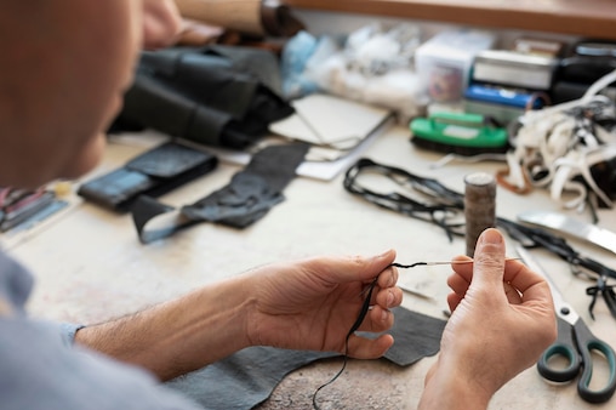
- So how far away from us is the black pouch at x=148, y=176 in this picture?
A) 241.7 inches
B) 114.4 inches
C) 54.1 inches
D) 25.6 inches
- C
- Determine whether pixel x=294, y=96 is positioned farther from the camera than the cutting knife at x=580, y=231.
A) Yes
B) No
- A
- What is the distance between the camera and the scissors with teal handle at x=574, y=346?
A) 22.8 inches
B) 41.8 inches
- B
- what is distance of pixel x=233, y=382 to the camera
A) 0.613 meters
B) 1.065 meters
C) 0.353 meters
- B
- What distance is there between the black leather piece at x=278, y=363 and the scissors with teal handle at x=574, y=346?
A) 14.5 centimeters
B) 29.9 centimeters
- B
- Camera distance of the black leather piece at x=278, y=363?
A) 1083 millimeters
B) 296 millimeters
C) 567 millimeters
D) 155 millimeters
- A
